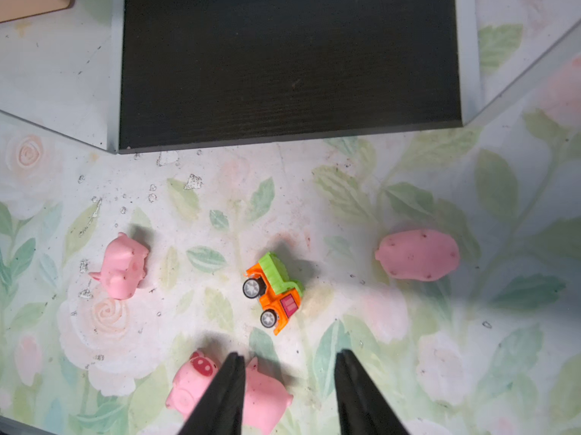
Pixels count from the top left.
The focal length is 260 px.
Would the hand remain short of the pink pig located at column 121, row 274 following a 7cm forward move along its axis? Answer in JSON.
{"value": true}
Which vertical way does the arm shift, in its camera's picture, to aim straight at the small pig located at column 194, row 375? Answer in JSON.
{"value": "down"}
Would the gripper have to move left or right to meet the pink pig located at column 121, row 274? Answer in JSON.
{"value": "left"}
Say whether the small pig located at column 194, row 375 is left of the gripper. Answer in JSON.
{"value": true}
